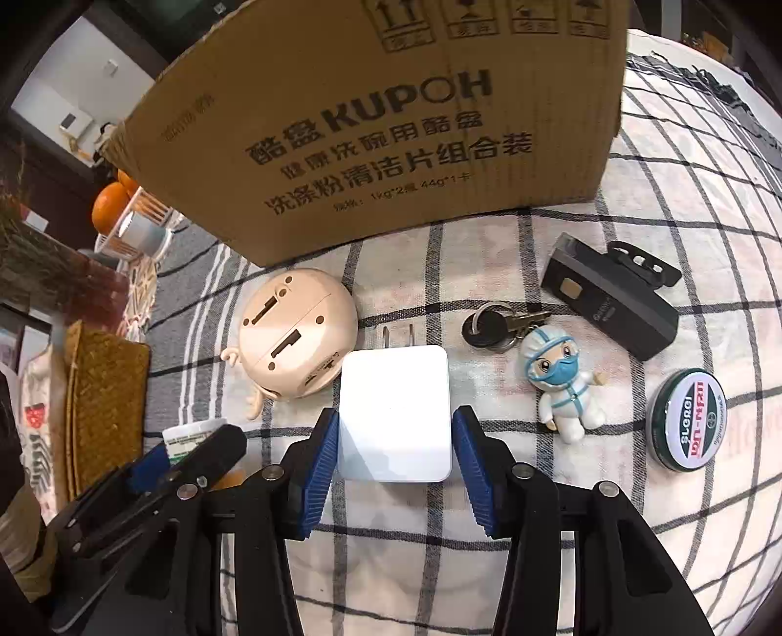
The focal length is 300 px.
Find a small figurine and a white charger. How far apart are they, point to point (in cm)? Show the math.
Small figurine: pixel (568, 409), depth ≈ 10.7 cm
White charger: pixel (395, 396), depth ≈ 11.3 cm
Difference in the image plane ≈ 7.2 cm
Depth difference = 11.3 − 10.7 = 0.6 cm
Total distance = √(difference in the image plane² + depth difference²) = √(7.2² + 0.6²) = 7.2 cm
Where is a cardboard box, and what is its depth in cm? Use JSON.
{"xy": [308, 126], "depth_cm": 9.3}
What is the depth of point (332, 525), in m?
0.14
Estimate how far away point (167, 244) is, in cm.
29.5
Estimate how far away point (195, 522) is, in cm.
5.2
